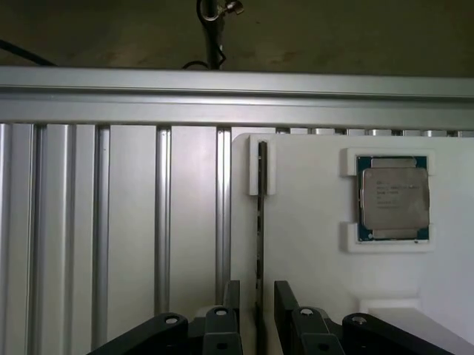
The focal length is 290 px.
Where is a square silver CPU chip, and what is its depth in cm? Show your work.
Pixel: (394, 188)
Endpoints: (394, 157), (394, 239)
Size in pixels = 239 - 157 = 82 px
Real size ≈ 4.9 cm
Distance from the camera = focal length · real size / size in pixels = 290 · 4.9 / 82 = 17.3 cm
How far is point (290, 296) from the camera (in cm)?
11.8
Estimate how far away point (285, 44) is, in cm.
108.5
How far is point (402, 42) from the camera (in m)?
1.116
